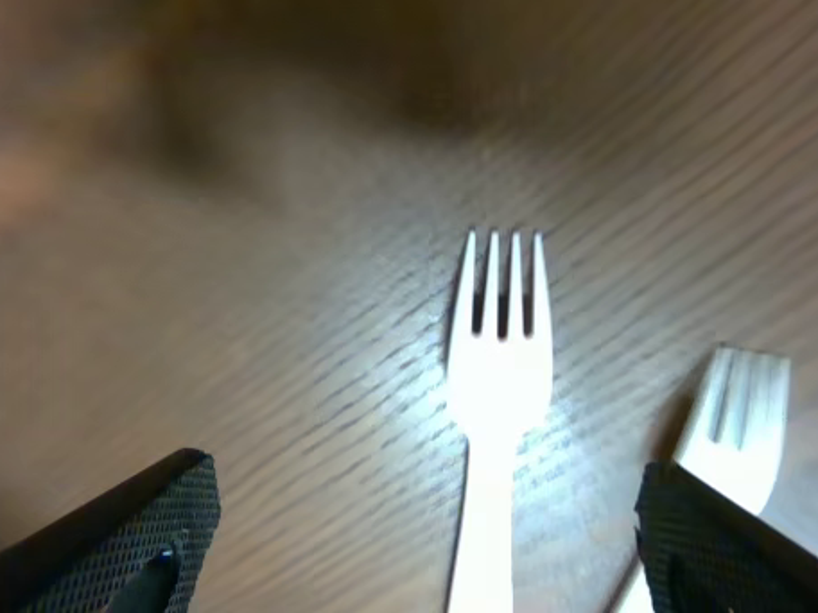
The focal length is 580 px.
Horizontally speaking, is the white fork at (x=497, y=368) right of the tool tip?
a. Yes
b. No
a
What is the depth gap between the gripper fingertips and the white fork at (x=497, y=368), along the approach direction only?
a. 5.9 cm
b. 12.4 cm
c. 2.8 cm
a
